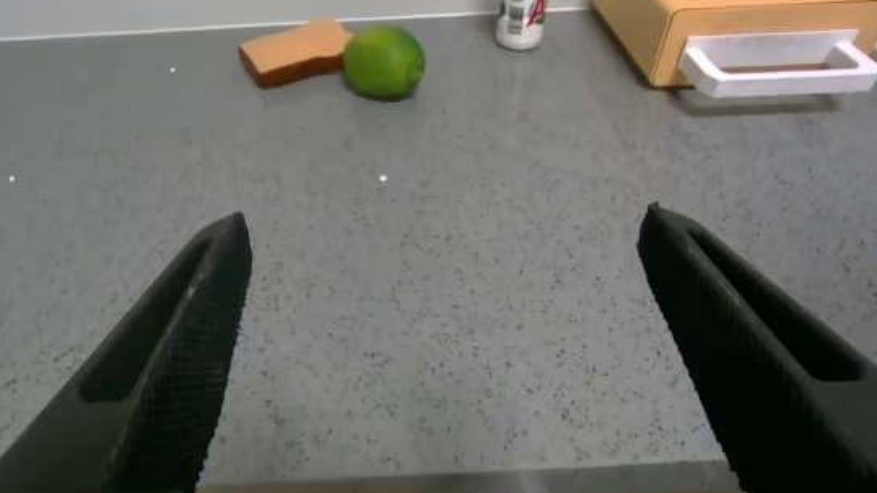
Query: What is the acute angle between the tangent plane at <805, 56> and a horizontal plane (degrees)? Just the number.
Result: 81
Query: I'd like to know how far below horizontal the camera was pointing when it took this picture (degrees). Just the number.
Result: 45
